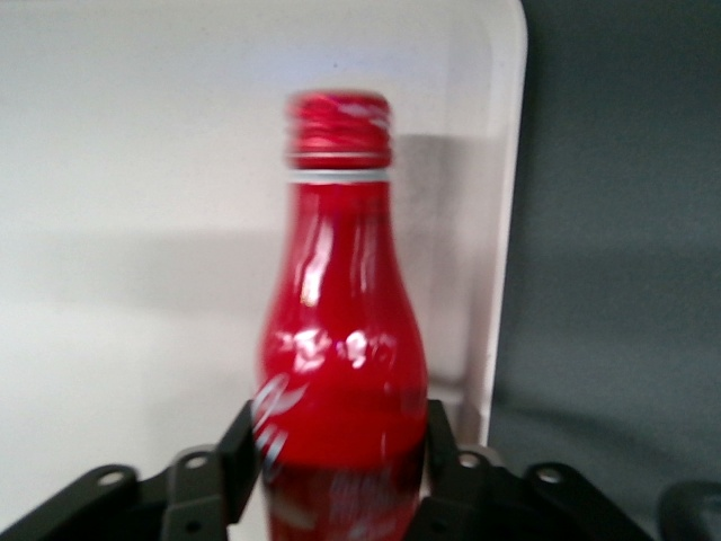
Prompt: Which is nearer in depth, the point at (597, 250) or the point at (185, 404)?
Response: point at (597, 250)

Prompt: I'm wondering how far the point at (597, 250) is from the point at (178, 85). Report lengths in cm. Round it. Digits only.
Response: 17

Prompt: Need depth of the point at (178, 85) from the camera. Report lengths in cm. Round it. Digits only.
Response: 18

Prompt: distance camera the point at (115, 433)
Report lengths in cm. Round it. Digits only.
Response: 20

